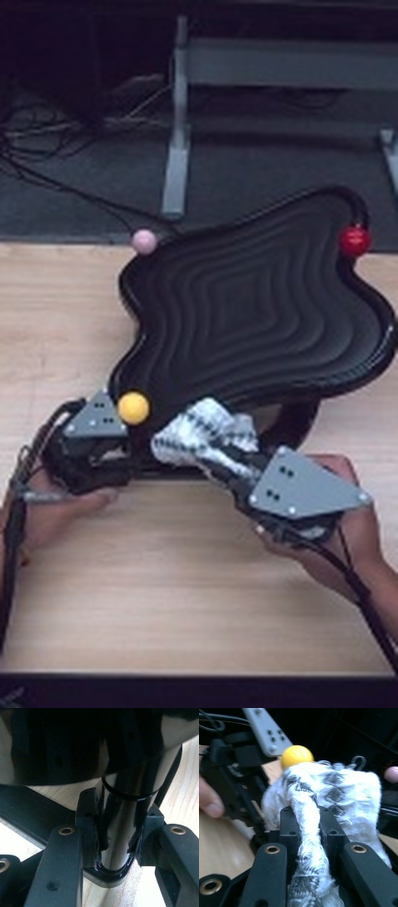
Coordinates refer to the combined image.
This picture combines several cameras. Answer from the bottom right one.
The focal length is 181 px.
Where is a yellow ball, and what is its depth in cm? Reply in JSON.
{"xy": [296, 755], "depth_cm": 16.1}
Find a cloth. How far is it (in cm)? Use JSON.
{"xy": [312, 827], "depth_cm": 8.5}
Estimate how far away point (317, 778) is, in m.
0.11
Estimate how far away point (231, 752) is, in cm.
17.9
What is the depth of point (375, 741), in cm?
111.2
